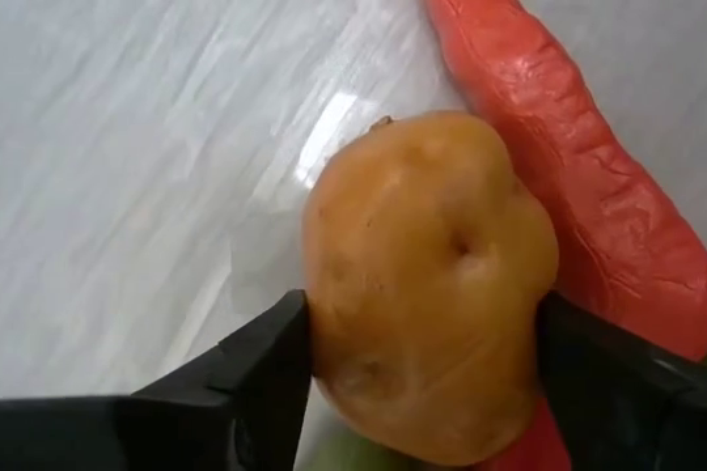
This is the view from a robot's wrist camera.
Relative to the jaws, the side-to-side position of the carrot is 5 centimetres to the right.
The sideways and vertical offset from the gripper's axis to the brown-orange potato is 0 centimetres to the left and 2 centimetres up.
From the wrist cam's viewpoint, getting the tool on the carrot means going up.
